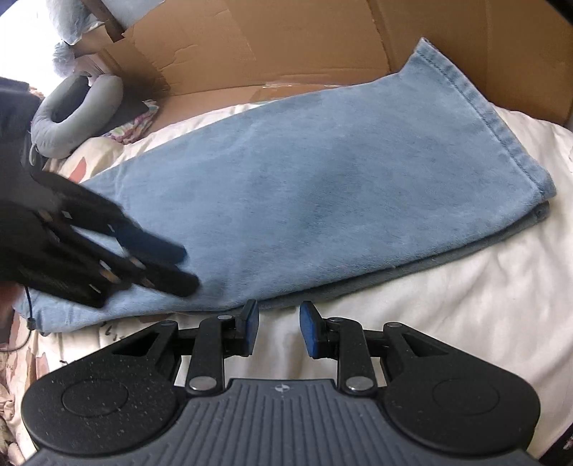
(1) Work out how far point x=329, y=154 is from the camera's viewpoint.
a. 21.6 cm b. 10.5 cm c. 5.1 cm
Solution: a
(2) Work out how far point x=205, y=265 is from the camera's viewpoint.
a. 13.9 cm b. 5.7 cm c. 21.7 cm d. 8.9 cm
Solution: c
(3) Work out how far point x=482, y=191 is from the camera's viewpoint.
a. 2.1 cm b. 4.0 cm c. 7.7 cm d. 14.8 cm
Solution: d
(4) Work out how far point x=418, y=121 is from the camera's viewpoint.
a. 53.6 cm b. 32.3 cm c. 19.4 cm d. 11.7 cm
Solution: c
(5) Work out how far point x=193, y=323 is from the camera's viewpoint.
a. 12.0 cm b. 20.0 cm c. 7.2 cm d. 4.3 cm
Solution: b
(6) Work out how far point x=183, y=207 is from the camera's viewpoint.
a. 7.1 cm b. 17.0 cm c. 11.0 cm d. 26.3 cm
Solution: d
